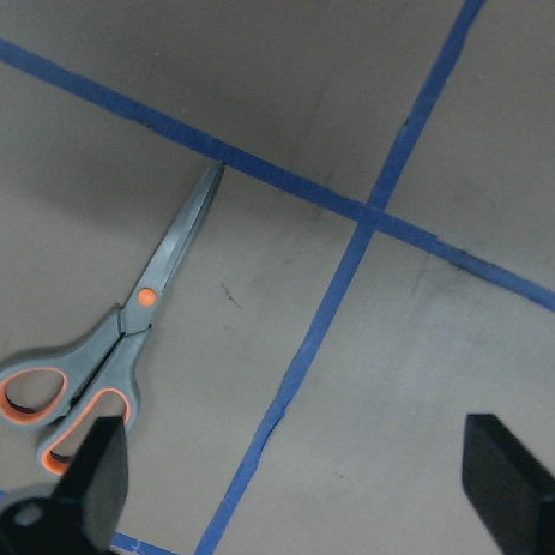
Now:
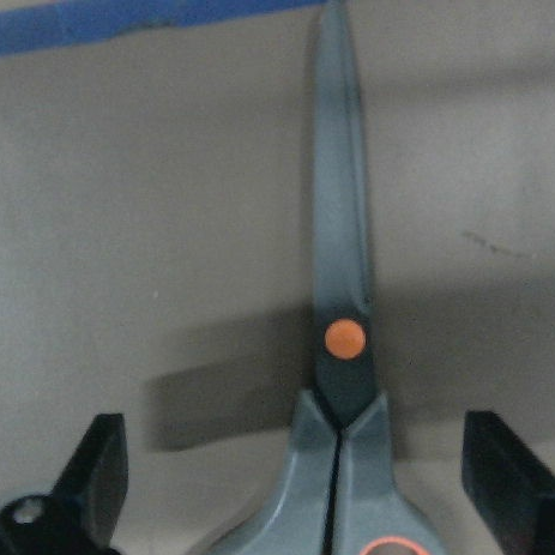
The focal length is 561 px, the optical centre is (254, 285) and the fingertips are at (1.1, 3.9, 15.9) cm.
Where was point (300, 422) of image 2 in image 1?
[107, 321]
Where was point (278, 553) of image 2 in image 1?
[66, 370]
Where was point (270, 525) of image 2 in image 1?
[69, 356]
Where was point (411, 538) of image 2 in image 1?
[126, 396]
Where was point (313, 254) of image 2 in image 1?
[154, 255]
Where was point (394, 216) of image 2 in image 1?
[197, 260]
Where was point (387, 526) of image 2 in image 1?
[119, 385]
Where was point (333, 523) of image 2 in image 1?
[97, 370]
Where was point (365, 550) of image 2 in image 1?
[104, 389]
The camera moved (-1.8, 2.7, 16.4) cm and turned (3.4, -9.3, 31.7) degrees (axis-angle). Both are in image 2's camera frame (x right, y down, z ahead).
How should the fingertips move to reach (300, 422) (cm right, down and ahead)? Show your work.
Match in image 1: (107, 321)
Lens distortion: small
With the camera's turn undone = (107, 321) rotated by (-3.4, 9.3, -31.7) degrees = (245, 398)
Shift in x = 245 - 300 = -55 px
Pixels from centre = 245 - 254 = -9 px
Depth = (focal length · move right - pixels from centre · move ahead) / shift = (561 · (-1.8) - (-9) · 16.4) / (-55) = (-1009.8 - (-147.6)) / (-55) = -862.2 / (-55) = 15.7 cm
Right of the camera = (x - centre x) · depth / focal length = (300 - 254) · 15.7 / 561 = 1.3 cm
Down from the camera = (y - centre y) · depth / focal length = (422 - 285) · 15.7 / 561 = 3.8 cm
From the fingertips = (right, down, depth) - fingertips = (1.3, 3.8, 15.7) - (1.1, 3.9, 15.9) = (0.2, -0.1, -0.2) cm
Between the fingers? yes
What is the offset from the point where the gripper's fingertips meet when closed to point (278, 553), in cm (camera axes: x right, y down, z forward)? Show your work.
Match in image 1: (66, 370)
Lens distortion: small
With the camera's turn undone = (66, 370) rotated by (-3.4, 9.3, -31.7) degrees = (236, 460)
Shift in y = 460 - 553 = -93 px
Pixels from centre = 460 - 285 = 175 px
Depth = (focal length · move down - pixels from centre · move ahead) / shift = (561 · 2.7 - 175 · 16.4) / (-93) = (1514.7 - 2870) / (-93) = -1355.3 / (-93) = 14.6 cm
Right of the camera = (x - centre x) · depth / focal length = (278 - 254) · 14.6 / 561 = 0.6 cm
Down from the camera = (y - centre y) · depth / focal length = (553 - 285) · 14.6 / 561 = 7.0 cm
From the fingertips = (right, down, depth) - fingertips = (0.6, 7.0, 14.6) - (1.1, 3.9, 15.9) = (-0.5, 3.1, -1.3) cm
Between the fingers? no
